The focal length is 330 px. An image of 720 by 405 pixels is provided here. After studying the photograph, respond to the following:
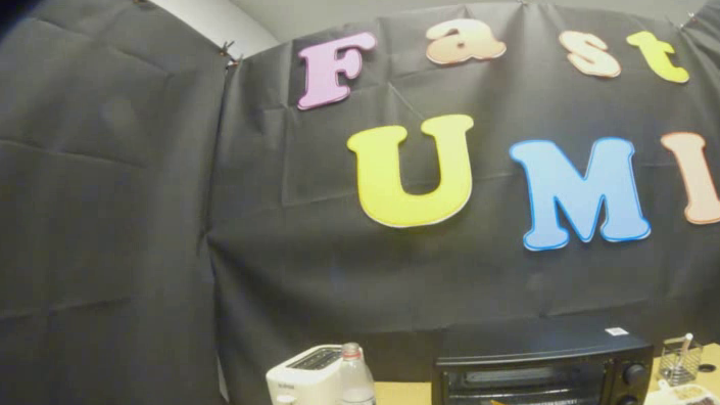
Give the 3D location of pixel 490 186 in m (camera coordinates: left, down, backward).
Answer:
(-0.337, -0.057, -0.808)

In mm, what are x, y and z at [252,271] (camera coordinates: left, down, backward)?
(336, 228, -954)

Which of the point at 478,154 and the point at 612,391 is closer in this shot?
the point at 612,391

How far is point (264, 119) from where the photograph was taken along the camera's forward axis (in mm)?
1123

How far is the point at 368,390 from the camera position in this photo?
479 millimetres

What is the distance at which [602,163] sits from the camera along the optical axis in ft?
2.364

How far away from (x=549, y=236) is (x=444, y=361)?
1.636 ft

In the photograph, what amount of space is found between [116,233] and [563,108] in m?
1.299

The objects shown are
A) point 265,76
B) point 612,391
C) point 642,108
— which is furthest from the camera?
point 265,76

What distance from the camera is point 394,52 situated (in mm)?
1086

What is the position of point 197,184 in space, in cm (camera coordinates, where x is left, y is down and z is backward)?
(53.2, -8.9, -98.8)

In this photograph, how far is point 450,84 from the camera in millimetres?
955

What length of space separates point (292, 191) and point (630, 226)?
98.3 centimetres

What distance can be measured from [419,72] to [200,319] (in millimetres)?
1115

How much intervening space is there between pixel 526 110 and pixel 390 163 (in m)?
0.440

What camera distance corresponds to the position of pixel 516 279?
2.420 feet

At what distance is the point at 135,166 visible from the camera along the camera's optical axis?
2.648 ft

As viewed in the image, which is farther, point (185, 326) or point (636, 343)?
point (185, 326)

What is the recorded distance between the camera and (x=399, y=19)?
3.757 feet

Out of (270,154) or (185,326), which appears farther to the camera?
(270,154)

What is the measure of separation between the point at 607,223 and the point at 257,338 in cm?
109.5

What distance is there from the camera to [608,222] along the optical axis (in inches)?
26.79

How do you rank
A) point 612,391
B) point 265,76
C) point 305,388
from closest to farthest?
1. point 612,391
2. point 305,388
3. point 265,76
